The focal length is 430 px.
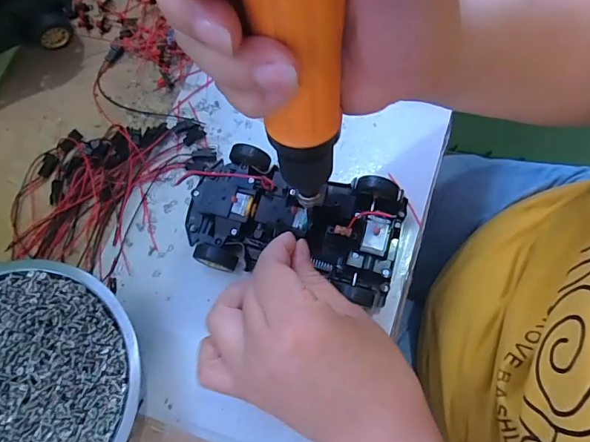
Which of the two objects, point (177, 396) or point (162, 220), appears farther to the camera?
point (162, 220)

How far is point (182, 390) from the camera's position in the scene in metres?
0.280

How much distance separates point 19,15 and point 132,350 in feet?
0.837

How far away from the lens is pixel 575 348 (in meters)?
0.205

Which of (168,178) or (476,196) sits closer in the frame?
(168,178)

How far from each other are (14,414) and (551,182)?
0.464 m

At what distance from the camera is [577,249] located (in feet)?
0.795

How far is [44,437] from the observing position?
0.236 m

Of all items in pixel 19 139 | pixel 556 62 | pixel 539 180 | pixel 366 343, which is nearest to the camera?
pixel 366 343

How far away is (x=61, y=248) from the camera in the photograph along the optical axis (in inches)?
12.13

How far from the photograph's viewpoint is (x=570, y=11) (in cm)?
20.7

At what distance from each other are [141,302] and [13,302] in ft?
0.245

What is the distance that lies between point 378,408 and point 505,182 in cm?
31.0

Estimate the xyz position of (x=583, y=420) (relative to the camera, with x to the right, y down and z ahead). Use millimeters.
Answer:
(127, 88, 187)

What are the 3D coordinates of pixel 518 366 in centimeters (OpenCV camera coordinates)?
(13.1, 8.6, 25.0)

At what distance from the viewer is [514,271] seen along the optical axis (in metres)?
0.311

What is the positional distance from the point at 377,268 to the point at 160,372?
159mm

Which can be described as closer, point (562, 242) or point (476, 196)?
point (562, 242)

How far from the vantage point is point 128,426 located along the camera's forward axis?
0.240 meters

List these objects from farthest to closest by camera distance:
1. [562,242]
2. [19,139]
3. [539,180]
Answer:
1. [539,180]
2. [19,139]
3. [562,242]

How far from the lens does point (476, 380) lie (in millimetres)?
302

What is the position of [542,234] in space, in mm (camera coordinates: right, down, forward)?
(177, 10, 304)
